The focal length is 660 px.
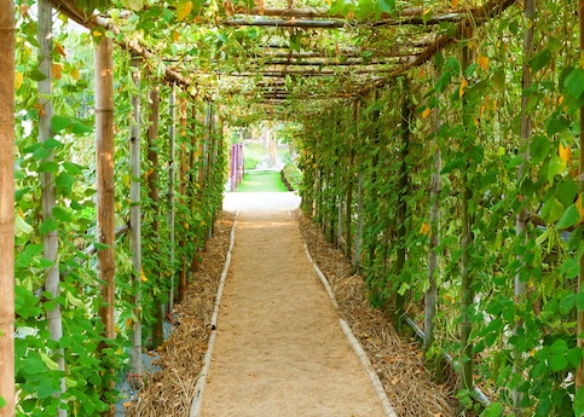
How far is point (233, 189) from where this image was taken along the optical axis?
2647 centimetres

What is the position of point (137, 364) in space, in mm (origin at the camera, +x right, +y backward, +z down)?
(-1083, -4604, 1091)

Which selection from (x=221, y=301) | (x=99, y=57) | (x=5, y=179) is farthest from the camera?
(x=221, y=301)

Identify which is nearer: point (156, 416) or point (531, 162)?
point (531, 162)

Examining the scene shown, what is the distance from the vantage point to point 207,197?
970 centimetres

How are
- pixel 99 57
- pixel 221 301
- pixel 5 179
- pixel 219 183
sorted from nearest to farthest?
pixel 5 179 < pixel 99 57 < pixel 221 301 < pixel 219 183

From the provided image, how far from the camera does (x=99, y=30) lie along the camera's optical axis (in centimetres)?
281

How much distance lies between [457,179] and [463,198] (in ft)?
1.00

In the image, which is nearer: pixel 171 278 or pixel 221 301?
pixel 171 278

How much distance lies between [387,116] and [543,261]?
3872 millimetres

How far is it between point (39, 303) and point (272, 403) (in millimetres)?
2585

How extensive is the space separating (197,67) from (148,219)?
5.12ft

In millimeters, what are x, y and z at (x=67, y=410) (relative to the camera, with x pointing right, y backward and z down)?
(-890, -2603, 799)

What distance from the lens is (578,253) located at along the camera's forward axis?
2.29 metres

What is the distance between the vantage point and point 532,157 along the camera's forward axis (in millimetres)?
2419

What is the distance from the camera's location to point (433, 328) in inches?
197

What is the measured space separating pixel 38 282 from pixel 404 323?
4209mm

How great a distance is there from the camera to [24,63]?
2.27 meters

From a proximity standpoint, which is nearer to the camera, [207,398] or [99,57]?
[99,57]

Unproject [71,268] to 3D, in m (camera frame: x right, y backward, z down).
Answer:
(-0.88, -2.62, 0.24)

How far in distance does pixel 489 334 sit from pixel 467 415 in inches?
53.5

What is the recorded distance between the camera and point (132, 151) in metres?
4.41

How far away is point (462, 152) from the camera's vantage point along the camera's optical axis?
3.53 metres
